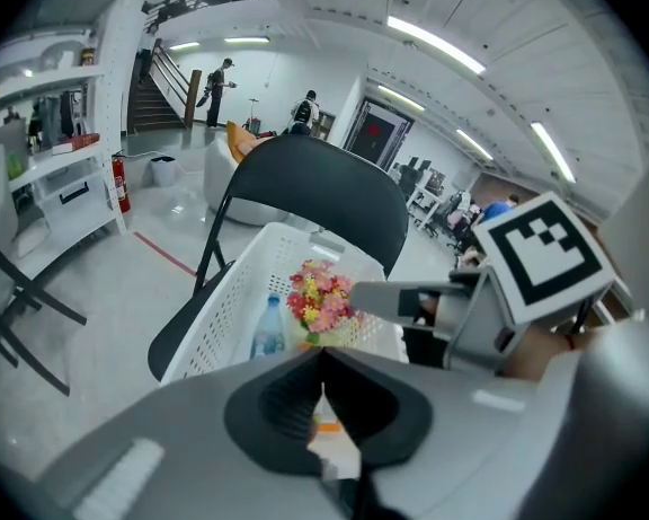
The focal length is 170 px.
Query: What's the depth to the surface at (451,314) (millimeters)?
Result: 88 mm
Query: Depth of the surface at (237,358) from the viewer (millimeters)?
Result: 287 mm
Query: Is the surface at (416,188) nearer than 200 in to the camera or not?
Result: yes
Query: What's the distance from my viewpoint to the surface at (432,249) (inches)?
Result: 107.1 in
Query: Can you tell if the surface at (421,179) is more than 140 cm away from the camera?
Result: yes
